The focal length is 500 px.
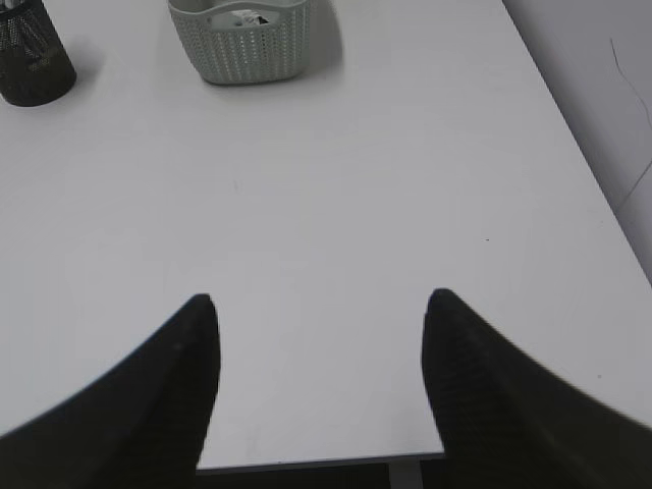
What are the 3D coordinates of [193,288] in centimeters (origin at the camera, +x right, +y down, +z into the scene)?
(-10.4, 4.9, 38.6)

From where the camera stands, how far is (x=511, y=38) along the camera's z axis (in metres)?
0.57

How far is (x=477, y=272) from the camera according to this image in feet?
1.27

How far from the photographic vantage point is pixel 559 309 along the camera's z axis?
36.8 cm

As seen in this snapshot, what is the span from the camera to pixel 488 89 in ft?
1.71

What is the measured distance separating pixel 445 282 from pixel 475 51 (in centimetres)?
30.5

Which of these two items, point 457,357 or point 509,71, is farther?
point 509,71

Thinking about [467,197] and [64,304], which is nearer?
[64,304]

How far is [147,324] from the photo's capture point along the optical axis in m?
0.37

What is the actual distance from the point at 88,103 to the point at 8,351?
0.27 m

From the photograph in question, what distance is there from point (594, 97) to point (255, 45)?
0.34m

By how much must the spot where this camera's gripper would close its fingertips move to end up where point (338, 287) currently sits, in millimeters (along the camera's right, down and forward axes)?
(9, 22, 261)

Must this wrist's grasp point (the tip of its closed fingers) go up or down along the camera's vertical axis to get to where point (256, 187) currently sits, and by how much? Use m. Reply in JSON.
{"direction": "up", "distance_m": 0.059}

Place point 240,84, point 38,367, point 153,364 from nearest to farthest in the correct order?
1. point 153,364
2. point 38,367
3. point 240,84

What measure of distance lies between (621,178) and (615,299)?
0.14 m

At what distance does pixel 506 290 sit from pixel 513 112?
20.7cm

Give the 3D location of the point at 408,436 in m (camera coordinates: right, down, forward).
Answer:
(0.050, 0.133, 0.317)

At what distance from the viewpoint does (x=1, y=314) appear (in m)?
0.38

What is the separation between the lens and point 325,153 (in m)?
0.47

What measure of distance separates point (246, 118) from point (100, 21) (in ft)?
0.87

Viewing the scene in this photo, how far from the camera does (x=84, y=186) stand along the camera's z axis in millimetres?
452

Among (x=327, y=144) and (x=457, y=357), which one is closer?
(x=457, y=357)

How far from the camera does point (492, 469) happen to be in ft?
0.26

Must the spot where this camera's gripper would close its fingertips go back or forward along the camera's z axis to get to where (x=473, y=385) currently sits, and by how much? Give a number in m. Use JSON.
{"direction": "back", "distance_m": 0.032}

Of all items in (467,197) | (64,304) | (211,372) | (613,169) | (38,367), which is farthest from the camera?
(613,169)

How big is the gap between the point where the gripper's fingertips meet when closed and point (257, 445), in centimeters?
22.9

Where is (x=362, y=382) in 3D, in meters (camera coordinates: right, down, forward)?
(0.023, 0.106, 0.338)
